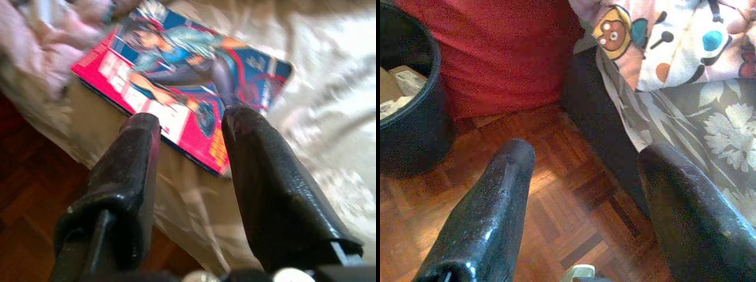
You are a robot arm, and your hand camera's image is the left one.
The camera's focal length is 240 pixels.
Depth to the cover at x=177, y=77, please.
25.7 cm.
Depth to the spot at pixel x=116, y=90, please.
25.0 cm.
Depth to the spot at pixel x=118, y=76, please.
25.8 cm.
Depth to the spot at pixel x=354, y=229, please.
20.3 cm.
